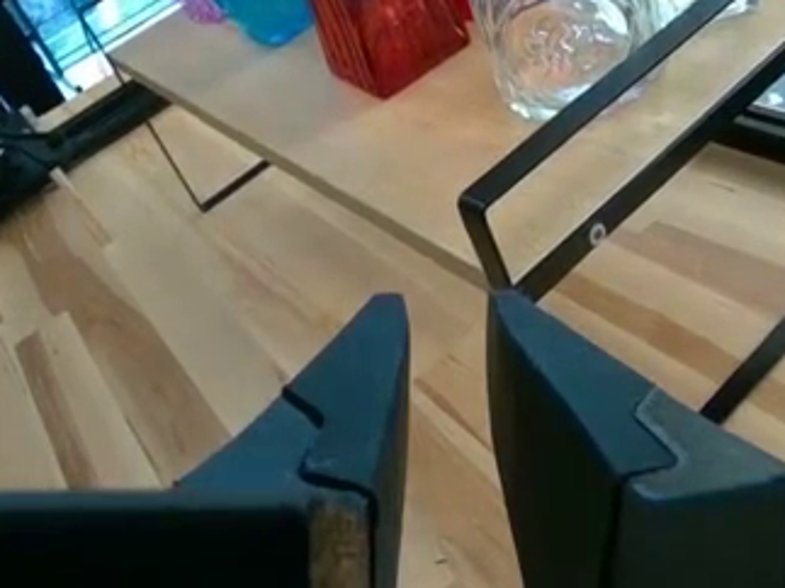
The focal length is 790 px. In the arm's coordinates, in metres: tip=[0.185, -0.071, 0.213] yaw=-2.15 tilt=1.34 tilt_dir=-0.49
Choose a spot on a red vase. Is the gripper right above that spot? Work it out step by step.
Red vase: pixel (390, 27)
Where the gripper would land: below the picture
Error right in the picture ≈ -0.024 m
Error up in the picture ≈ 0.239 m
Picture right, in the arm's axes = (cos(yaw), sin(yaw)) = (cos(-2.15), sin(-2.15)) = (-0.547, -0.837)
Picture up, in the arm's axes = (-sin(yaw), cos(yaw)) = (0.837, -0.547)
Move = error right × picture right + error up × picture up = -0.024 × (-0.547, -0.837) + 0.239 × (0.837, -0.547) = (0.213, -0.111) m
Goal = tip + move = (0.185, -0.071) + (0.213, -0.111) = (0.398, -0.182) m
Distance to move = √(0.213² + (-0.111)²) = 0.240 m
Lined up (within 0.02 m)? 0.240 ≥ 0.02, so no
